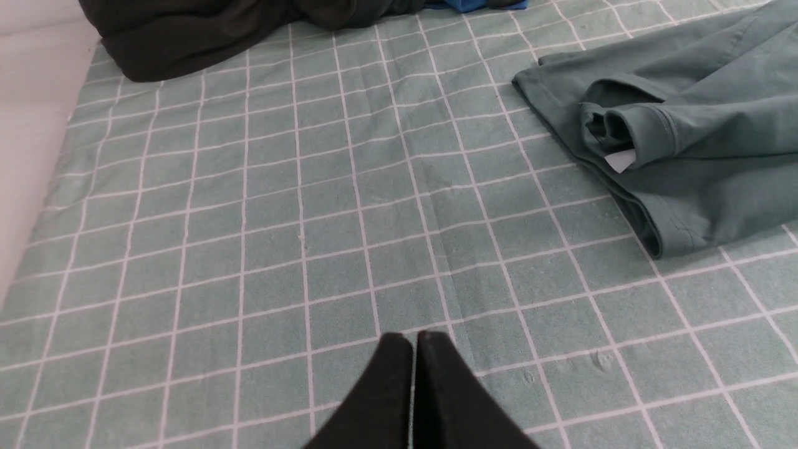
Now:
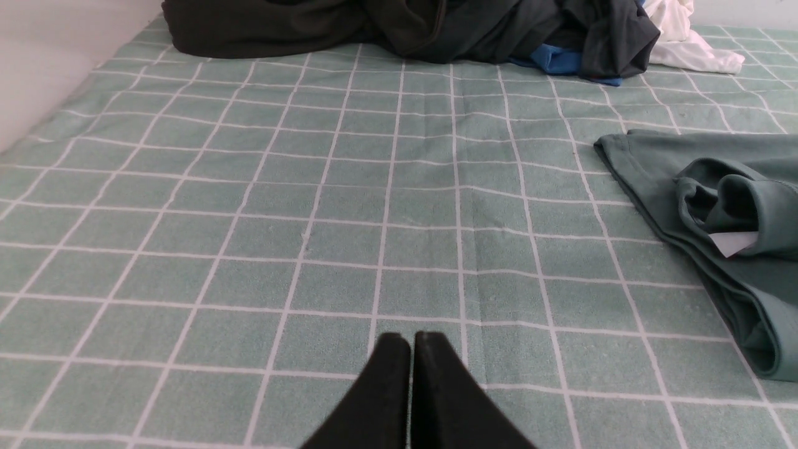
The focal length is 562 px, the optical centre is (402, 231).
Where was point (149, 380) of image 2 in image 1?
[229, 382]
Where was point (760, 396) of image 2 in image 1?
[655, 274]
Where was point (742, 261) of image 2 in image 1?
[634, 171]
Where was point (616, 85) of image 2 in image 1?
[523, 8]
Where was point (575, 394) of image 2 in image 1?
[525, 308]
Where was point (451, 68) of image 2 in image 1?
[376, 30]
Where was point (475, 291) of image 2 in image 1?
[441, 247]
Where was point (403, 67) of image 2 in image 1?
[333, 42]
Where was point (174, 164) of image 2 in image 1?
[175, 200]
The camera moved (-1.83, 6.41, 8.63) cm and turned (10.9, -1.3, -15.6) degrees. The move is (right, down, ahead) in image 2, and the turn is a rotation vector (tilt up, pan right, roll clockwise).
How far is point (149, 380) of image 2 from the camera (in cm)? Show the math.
Same point in image 1: (229, 382)
Lens distortion: small
Without the rotation = (229, 382) rotated by (-10.9, 1.3, 15.6) degrees = (181, 446)
Disparity in y = 446 - 380 = 66 px
Pixels from centre = 446 - 231 = 215 px
Depth = (focal length * move down - pixels from centre * move ahead) / disparity = (562 * 6.41 - 215 * 8.63) / 66 = (3602.42 - 1855.45) / 66 = 1746.97 / 66 = 26.5 cm
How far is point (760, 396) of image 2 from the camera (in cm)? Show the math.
Same point in image 1: (655, 274)
Lens distortion: small
Without the rotation = (655, 274) rotated by (-10.9, 1.3, 15.6) degrees = (645, 458)
Disparity in x = 645 - 760 = -115 px
Pixels from centre = 645 - 402 = 243 px
Depth = (focal length * move right - pixels from centre * move ahead) / disparity = (562 * (-1.83) - 243 * 8.63) / (-115) = (-1028.46 - 2097.09) / (-115) = -3125.55 / (-115) = 27.2 cm
